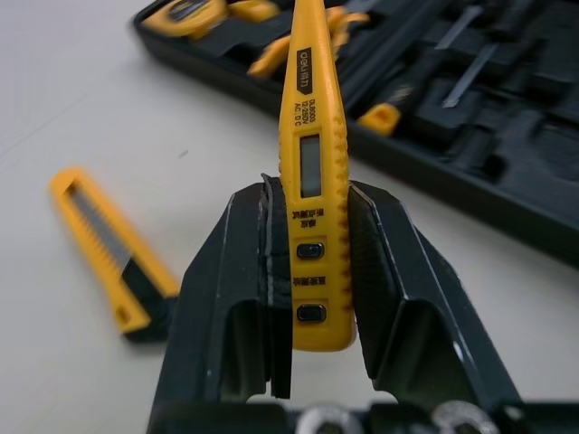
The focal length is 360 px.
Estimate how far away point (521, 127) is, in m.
0.206
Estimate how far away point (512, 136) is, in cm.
20.4
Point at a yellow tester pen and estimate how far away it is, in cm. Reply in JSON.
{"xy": [311, 172], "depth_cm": 8.5}
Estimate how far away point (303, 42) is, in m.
0.098
